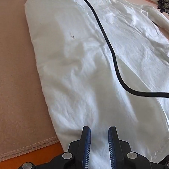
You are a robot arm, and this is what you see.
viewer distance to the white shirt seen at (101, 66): 16.3 cm
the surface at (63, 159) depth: 7.1 cm
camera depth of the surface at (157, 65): 20.2 cm
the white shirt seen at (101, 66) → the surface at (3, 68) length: 13.2 cm
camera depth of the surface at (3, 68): 15.1 cm
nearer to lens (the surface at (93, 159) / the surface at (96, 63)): the surface at (93, 159)
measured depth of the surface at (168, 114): 14.7 cm
